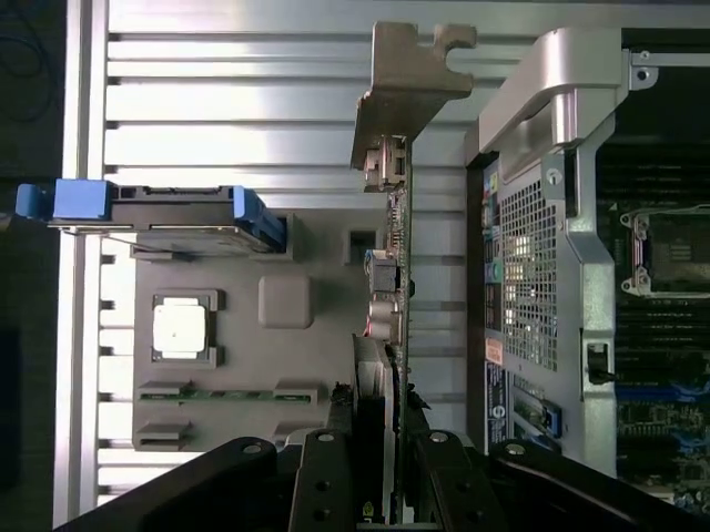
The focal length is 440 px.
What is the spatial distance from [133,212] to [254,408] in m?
0.208

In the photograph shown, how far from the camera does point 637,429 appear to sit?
14.11 inches

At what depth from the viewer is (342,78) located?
15.27 inches

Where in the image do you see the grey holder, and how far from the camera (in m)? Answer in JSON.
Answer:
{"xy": [322, 366], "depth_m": 0.372}

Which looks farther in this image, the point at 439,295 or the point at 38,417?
the point at 38,417

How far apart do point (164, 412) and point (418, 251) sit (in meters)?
0.258

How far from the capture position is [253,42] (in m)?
0.388

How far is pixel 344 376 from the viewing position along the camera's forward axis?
37.2 cm

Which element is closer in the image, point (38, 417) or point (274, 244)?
point (274, 244)

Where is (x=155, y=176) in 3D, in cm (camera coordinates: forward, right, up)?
(38.5, -17.6, 8.4)

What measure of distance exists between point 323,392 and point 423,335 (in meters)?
0.099

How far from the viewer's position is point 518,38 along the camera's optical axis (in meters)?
0.387

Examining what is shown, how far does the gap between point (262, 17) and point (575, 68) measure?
288mm

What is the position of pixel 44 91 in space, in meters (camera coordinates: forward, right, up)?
(1.256, -0.899, 0.524)

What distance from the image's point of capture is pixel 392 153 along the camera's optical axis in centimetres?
13.2

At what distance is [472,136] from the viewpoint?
0.350 meters

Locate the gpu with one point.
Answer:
[397, 244]

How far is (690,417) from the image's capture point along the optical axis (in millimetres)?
359

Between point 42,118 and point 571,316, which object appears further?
point 42,118
